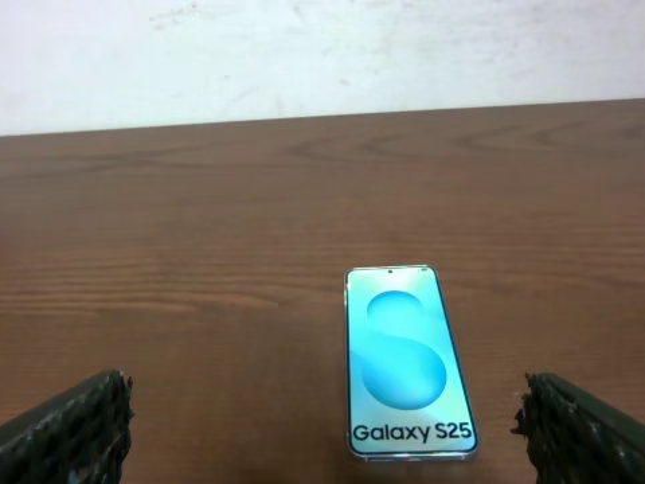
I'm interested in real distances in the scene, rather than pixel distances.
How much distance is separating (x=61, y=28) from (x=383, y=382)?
56.2cm

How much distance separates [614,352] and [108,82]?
0.617m

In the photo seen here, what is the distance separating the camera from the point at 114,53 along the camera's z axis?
1.792 ft

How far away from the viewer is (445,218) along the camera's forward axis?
0.400m

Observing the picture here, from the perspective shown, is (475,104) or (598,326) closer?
(598,326)

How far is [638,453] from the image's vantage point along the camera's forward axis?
0.062 meters

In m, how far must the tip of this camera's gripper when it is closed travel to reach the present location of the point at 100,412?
0.045

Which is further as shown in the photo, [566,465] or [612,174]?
[612,174]

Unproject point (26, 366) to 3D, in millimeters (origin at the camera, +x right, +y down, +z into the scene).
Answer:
(-203, 85, 296)

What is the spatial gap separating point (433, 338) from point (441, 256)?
0.095 m

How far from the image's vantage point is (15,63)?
1.804ft

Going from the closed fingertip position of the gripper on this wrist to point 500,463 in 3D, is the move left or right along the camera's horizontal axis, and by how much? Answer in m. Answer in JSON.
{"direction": "right", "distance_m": 0.095}

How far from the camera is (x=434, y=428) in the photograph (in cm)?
23.6

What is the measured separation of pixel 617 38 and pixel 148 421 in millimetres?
669

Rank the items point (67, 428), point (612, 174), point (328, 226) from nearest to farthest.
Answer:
point (67, 428) → point (328, 226) → point (612, 174)

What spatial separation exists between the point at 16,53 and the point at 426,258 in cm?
56.2

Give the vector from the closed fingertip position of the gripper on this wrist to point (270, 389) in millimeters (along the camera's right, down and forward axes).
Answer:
(-32, 58, 177)

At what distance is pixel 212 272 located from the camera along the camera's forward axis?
14.21 inches

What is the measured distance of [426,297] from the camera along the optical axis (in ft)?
1.021

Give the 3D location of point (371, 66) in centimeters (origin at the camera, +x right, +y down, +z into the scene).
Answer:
(6.3, -22.6, 56.2)

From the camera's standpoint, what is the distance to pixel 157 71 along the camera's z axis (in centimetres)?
56.1

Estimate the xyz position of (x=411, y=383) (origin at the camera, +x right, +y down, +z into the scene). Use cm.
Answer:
(5.3, 8.4, 25.8)

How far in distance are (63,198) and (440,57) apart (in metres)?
0.478

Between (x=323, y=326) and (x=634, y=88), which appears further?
(x=634, y=88)

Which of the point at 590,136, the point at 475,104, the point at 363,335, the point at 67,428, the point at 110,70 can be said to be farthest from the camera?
the point at 475,104

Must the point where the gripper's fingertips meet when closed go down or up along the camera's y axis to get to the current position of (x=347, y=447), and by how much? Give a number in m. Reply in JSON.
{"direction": "down", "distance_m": 0.080}

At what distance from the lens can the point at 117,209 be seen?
44.5 centimetres
